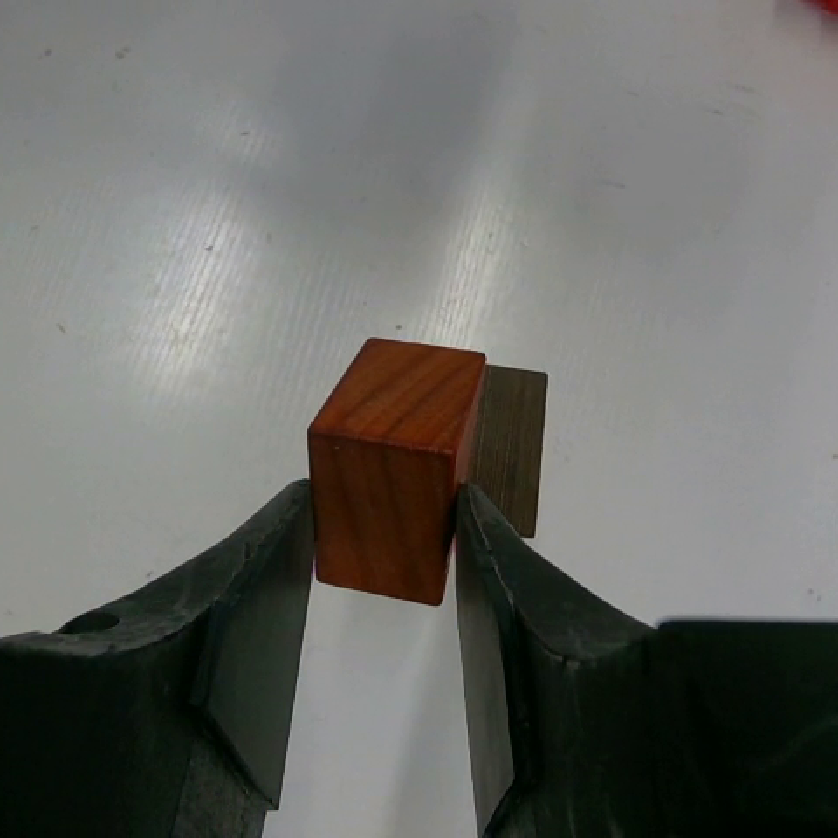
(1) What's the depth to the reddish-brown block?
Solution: 133 mm
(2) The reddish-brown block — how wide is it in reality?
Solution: 31 mm
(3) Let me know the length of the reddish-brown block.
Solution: 57 mm
